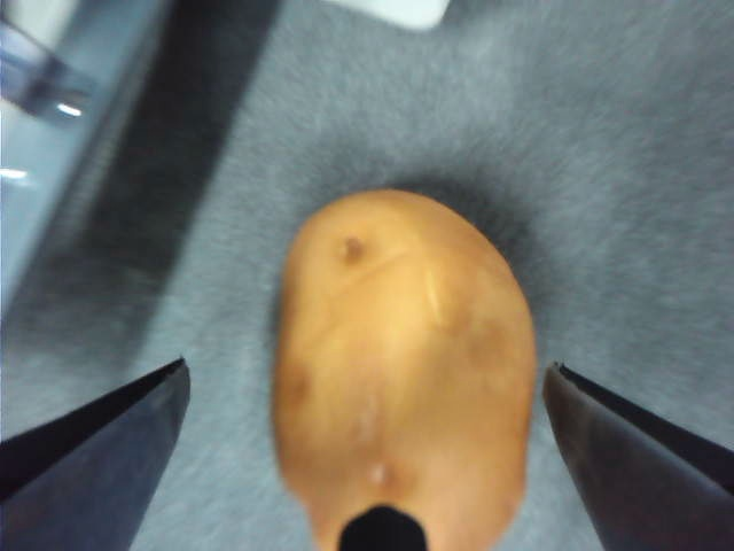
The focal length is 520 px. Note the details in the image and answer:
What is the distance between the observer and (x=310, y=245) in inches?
4.88

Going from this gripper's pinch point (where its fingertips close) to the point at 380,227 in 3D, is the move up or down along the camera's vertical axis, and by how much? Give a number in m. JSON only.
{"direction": "up", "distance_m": 0.036}

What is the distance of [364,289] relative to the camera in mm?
108

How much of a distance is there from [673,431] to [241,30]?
6.34 inches

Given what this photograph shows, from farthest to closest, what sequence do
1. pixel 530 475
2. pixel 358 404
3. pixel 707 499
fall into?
pixel 530 475 → pixel 358 404 → pixel 707 499

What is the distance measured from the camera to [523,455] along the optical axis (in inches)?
4.37

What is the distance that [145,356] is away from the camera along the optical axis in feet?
0.532

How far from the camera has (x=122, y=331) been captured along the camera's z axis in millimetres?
163

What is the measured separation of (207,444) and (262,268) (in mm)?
57

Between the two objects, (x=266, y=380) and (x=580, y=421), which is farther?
(x=266, y=380)

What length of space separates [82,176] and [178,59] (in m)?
0.049

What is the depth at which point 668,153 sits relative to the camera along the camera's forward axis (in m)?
0.156

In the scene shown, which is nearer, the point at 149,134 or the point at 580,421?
the point at 580,421

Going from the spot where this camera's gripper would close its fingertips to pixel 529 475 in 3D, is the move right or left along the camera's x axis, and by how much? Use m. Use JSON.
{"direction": "right", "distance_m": 0.045}

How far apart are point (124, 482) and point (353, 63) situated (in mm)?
131

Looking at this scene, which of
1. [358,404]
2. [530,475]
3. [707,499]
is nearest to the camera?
[707,499]

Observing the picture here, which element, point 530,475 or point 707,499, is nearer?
point 707,499

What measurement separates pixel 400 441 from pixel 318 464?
18 mm

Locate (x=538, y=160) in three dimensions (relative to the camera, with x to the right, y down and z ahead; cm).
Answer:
(4.9, -3.5, 15.8)

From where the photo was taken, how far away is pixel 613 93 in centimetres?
15.8

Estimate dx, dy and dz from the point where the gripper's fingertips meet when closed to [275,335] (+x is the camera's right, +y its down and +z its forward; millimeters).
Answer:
(-31, -7, 26)

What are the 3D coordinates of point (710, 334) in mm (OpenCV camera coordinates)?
(98, 18, 152)

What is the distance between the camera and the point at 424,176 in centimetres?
16.0

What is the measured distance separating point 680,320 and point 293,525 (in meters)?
0.131

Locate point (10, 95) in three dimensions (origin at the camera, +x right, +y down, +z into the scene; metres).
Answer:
(-0.111, -0.054, 0.157)

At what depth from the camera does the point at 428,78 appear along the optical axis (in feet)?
0.530

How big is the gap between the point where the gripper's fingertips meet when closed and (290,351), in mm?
26
